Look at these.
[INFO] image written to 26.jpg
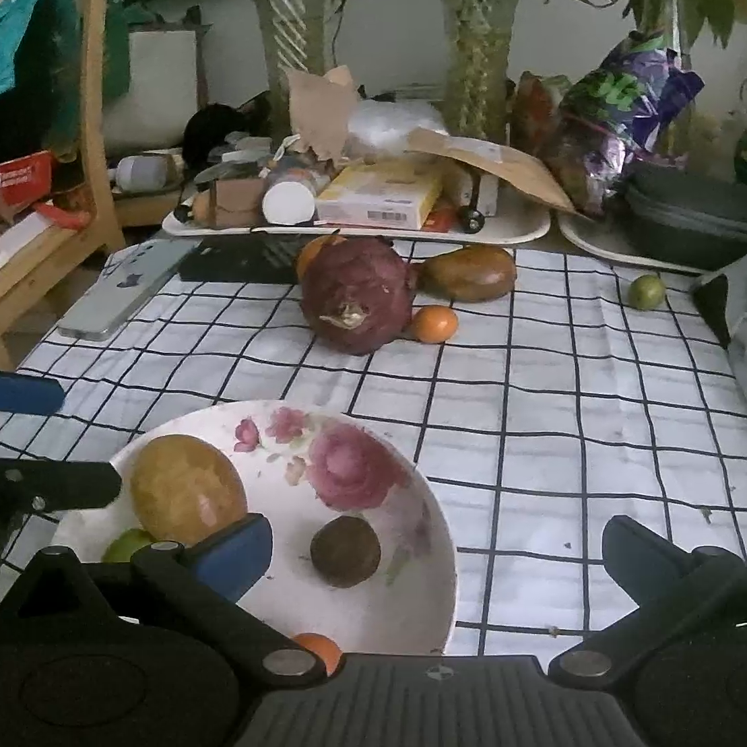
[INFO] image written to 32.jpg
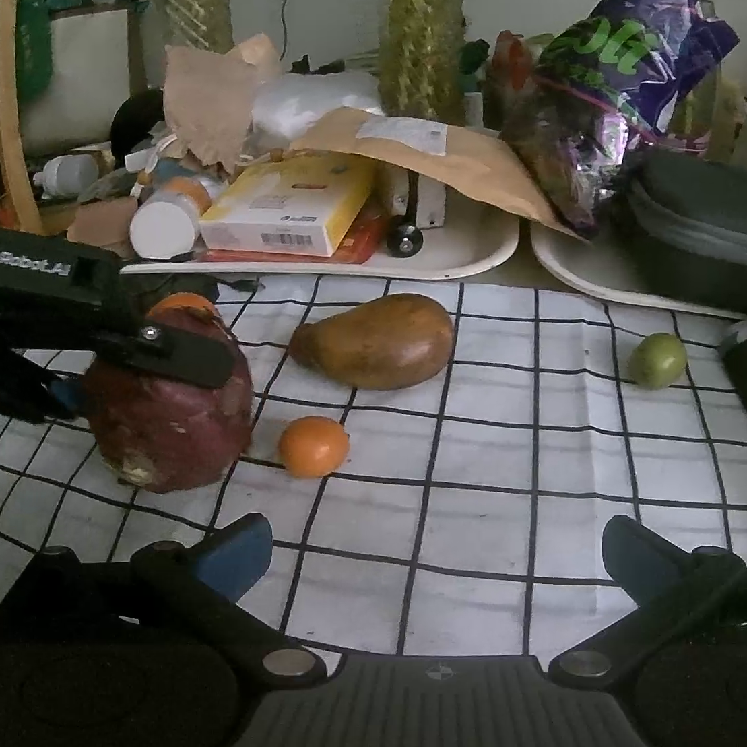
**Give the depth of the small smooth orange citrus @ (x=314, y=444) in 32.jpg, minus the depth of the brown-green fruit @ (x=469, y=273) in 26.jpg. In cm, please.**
-16.1 centimetres.

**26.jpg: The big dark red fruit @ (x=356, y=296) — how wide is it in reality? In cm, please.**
7.4 centimetres.

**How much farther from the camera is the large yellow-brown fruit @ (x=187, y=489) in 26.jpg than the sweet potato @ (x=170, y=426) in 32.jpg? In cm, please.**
2.9 centimetres.

